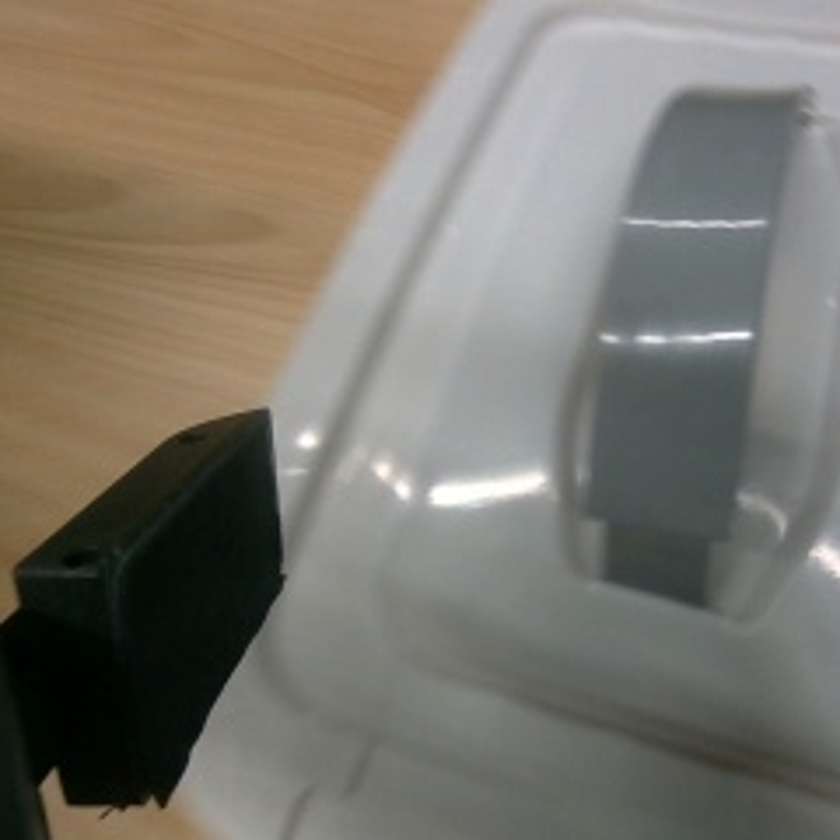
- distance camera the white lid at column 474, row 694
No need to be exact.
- 0.13 metres
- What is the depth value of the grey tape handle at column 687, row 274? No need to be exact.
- 0.12 metres
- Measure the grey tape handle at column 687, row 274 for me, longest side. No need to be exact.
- 0.09 metres
